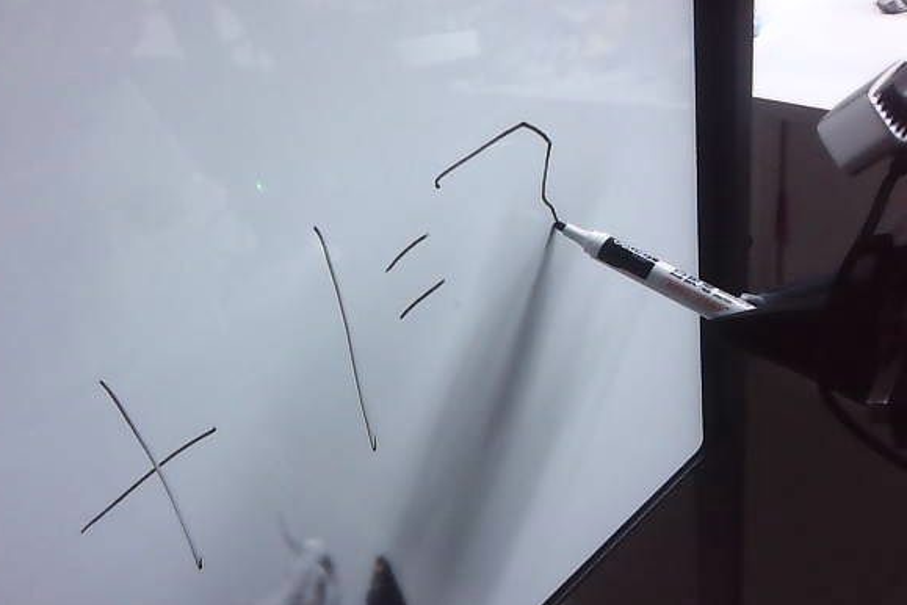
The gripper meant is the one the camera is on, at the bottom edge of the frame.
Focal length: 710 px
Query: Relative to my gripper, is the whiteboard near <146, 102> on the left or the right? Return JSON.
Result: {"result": "left"}
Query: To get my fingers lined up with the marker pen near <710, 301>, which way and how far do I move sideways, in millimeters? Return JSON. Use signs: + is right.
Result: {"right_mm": 147}
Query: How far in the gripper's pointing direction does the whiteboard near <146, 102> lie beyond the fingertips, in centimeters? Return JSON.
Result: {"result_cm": 17.6}
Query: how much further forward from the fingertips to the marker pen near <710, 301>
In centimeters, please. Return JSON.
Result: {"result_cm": 23.7}
